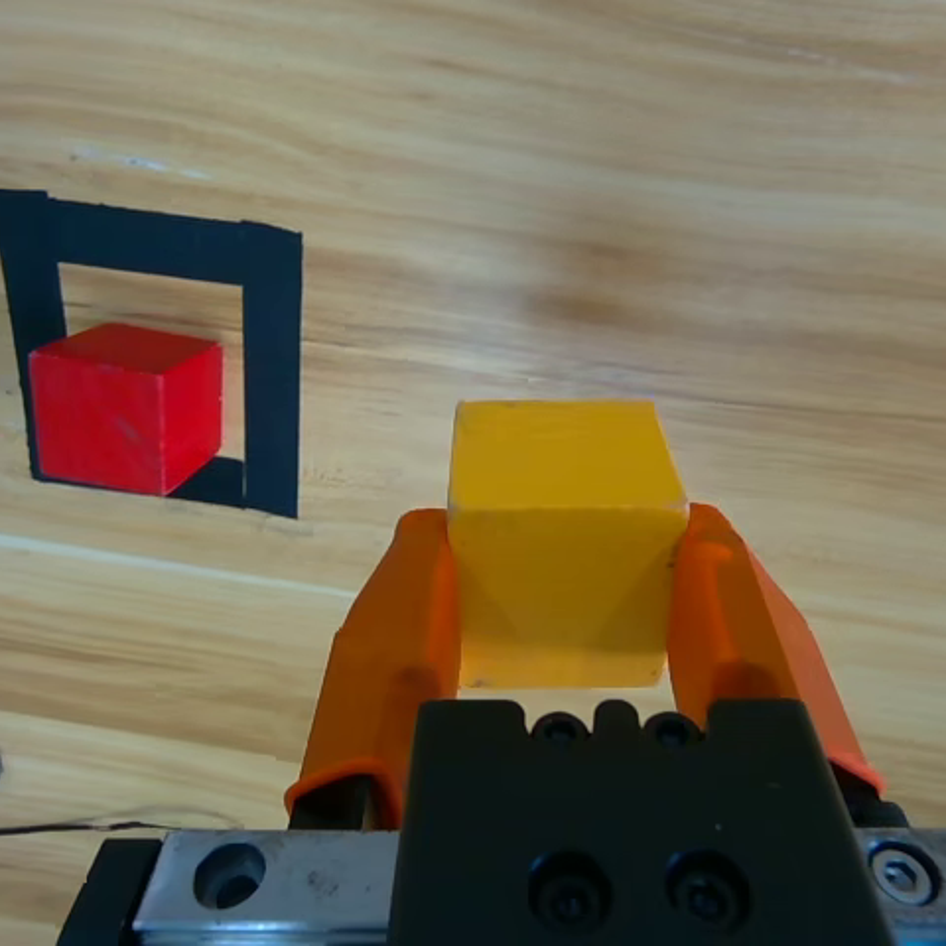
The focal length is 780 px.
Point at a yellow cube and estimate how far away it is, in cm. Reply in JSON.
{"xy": [570, 511], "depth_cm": 12.7}
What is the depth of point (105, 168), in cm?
23.8
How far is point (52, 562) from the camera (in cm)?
30.2
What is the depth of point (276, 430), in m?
0.271
